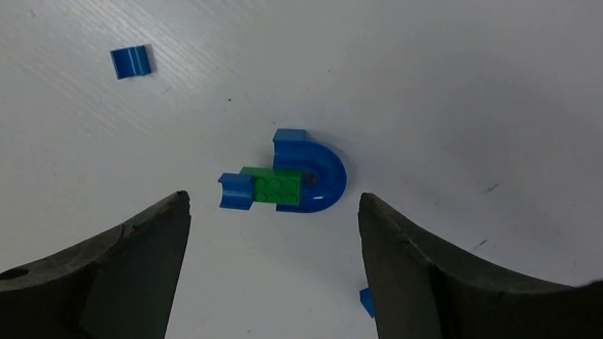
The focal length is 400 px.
To swap the blue lego at pixel <129, 60> and the green brick at pixel <276, 186>, which way should someone at the camera slide the blue lego at pixel <129, 60>, left or right?
A: left B: right

B

After a horizontal flip of the image, would the green brick at pixel <276, 186> sit on the left side of the blue lego at pixel <129, 60>?
A: yes B: no

A

